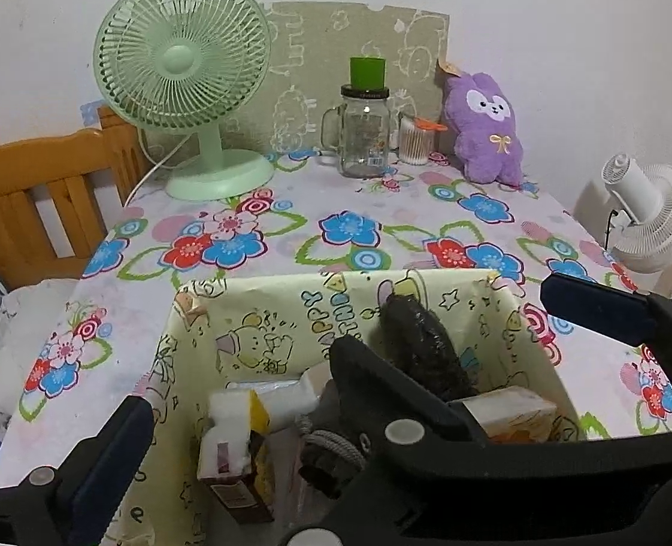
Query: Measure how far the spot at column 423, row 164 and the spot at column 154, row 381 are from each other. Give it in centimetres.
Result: approximately 59.0 cm
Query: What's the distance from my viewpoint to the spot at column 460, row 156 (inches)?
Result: approximately 23.5 in
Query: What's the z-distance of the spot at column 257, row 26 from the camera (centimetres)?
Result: approximately 35.5 cm
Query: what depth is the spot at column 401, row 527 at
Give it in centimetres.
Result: approximately 5.0 cm
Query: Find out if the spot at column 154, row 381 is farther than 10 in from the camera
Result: no
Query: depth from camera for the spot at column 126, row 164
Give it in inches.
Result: approximately 22.4 in
